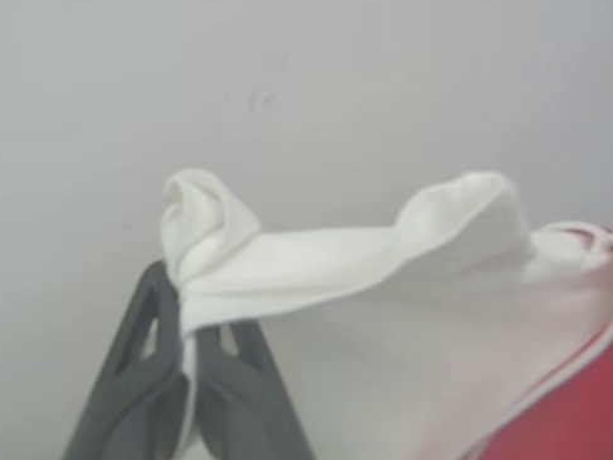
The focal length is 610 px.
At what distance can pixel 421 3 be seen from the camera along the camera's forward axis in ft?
1.415

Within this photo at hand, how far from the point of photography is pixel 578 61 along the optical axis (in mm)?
484

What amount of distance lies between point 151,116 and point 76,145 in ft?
0.179

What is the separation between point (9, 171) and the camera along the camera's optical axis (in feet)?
1.280

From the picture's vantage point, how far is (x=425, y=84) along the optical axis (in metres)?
0.451

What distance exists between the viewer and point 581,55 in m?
0.483

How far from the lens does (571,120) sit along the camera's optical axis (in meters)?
0.498

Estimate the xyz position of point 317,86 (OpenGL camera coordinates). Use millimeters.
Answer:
(6, 99, -428)

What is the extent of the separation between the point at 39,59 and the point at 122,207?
0.371 ft

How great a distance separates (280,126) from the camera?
429 millimetres

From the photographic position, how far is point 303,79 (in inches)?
16.68

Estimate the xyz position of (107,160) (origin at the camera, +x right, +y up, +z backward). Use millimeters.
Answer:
(-137, 49, -407)

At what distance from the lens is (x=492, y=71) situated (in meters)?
0.465

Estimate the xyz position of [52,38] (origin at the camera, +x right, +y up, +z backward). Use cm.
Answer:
(-16.2, 12.4, -37.3)
